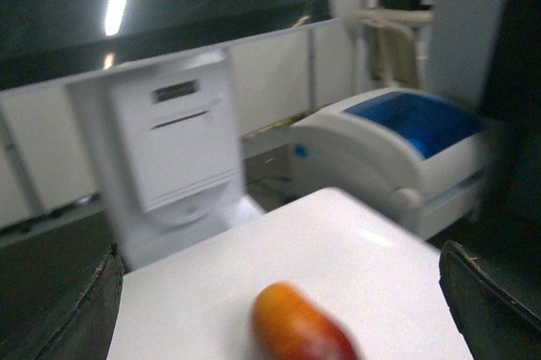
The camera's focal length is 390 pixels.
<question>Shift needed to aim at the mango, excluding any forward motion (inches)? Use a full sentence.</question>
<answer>The end effector points straight at the mango after shifting 1.5 inches to the right and 6.1 inches down.</answer>
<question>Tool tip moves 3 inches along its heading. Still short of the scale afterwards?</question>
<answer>Yes.</answer>
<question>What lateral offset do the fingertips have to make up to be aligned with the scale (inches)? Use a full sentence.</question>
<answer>The side-to-side move that centers the gripper on the scale is 1.9 inches to the left.</answer>
